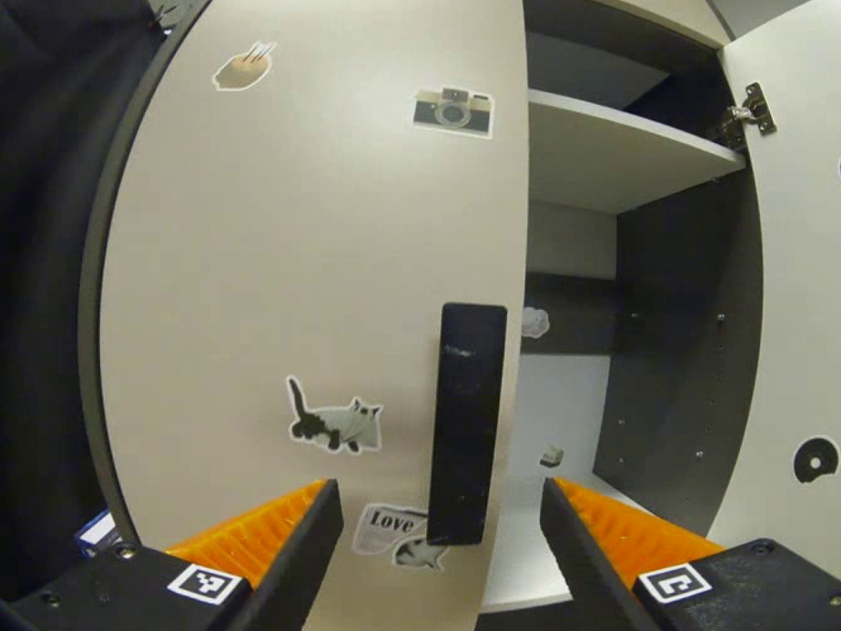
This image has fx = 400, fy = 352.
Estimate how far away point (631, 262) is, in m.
0.503
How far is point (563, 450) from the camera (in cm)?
55.4
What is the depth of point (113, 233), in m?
0.179
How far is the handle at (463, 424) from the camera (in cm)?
18.7
